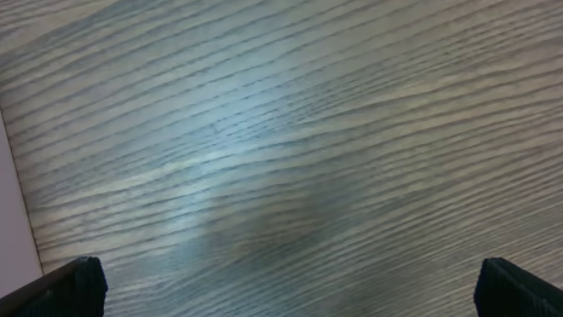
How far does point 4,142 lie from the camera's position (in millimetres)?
252

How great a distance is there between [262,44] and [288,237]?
0.441 ft

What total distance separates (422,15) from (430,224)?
150 millimetres

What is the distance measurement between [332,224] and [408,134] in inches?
3.26

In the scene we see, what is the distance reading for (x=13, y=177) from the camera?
0.830 feet

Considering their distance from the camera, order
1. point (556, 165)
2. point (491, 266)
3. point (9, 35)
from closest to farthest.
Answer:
point (491, 266) < point (9, 35) < point (556, 165)

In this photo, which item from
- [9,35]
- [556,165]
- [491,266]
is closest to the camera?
[491,266]

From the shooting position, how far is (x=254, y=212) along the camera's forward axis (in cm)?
26.8

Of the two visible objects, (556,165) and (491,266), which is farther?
(556,165)

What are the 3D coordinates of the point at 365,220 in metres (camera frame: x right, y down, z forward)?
(0.058, 0.043, 0.273)

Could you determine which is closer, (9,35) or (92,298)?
(92,298)

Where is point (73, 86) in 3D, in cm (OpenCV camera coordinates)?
(-14.0, -4.8, 26.1)

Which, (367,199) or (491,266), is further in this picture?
(367,199)

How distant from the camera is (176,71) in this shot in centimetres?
26.6

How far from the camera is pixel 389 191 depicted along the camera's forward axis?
0.275 m

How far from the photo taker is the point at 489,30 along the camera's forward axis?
0.282m

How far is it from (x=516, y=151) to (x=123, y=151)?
277 millimetres

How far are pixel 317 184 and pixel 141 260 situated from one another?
0.416 feet

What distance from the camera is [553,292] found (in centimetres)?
7.3

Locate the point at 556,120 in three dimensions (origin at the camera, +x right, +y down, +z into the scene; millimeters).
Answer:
(203, -28, 284)

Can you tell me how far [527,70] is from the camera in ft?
0.931

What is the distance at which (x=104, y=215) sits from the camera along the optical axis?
26.1cm

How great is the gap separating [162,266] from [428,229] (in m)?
0.183
